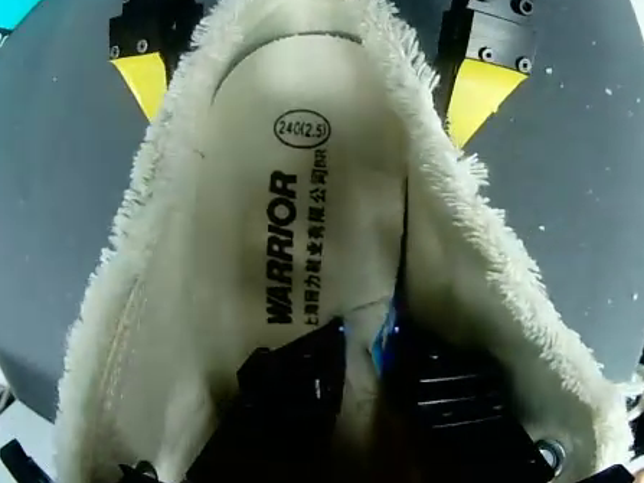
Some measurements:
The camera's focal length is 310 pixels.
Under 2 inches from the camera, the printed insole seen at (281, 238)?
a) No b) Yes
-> a
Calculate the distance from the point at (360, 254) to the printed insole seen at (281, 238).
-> 1 inch
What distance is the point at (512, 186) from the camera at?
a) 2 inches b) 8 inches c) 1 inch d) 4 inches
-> d
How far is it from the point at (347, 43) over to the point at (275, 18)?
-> 1 inch
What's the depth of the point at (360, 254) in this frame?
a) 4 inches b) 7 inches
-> a
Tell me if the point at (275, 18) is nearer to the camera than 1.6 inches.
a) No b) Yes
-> a
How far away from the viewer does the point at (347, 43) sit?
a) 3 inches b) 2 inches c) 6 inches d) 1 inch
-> a
